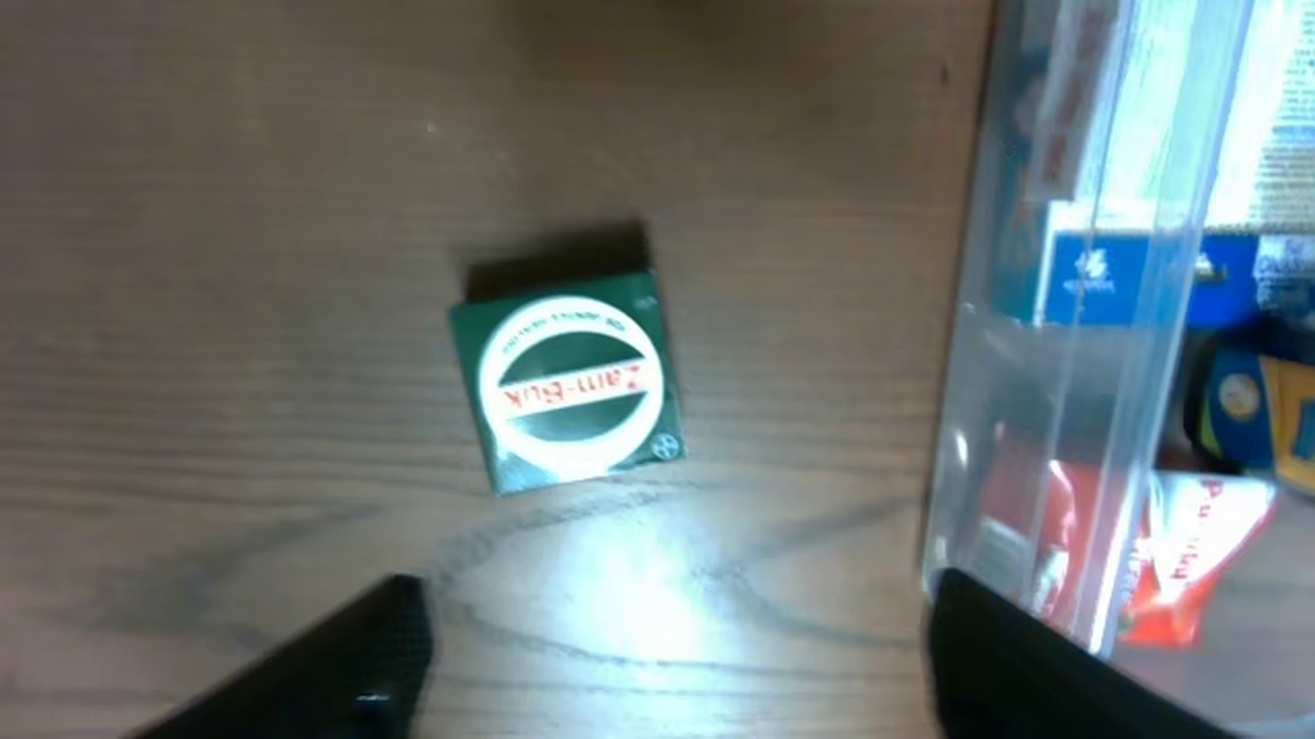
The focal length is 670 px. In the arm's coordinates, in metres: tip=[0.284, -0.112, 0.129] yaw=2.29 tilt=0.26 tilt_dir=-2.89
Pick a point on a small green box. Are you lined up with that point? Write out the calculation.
Small green box: pixel (564, 356)
Spot straight below the gripper: (614, 403)
Error right in the picture ≈ -0.015 m
Error up in the picture ≈ 0.015 m
Picture right, in the arm's axes = (cos(yaw), sin(yaw)) = (cos(2.29), sin(2.29)) = (-0.659, 0.752)
Picture up, in the arm's axes = (-sin(yaw), cos(yaw)) = (-0.752, -0.659)
Move = error right × picture right + error up × picture up = -0.015 × (-0.659, 0.752) + 0.015 × (-0.752, -0.659) = (-0.001, -0.021) m
New position = tip + move = (0.284, -0.112) + (-0.001, -0.021) = (0.283, -0.133) m
Length of the move = √((-0.001)² + (-0.021)²) = 0.021 m
Lined up (within 0.02 m)? 0.021 ≥ 0.02, so no
